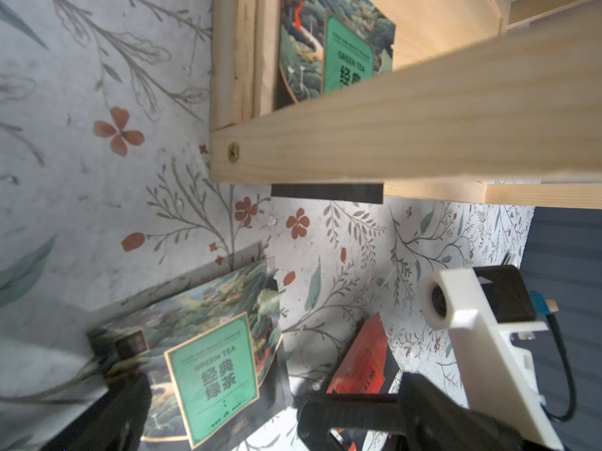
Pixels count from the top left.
Prompt: How far is the green tea bag at (216, 369) laterally from where the fingertips are? (Unit: centimeters)
Response: 2.6 centimeters to the left

Prompt: How far is the green tea bag at (216, 369) beyond where the jaws currently end, along the gripper axis? (Unit: centimeters)
Response: Approximately 2.4 centimeters

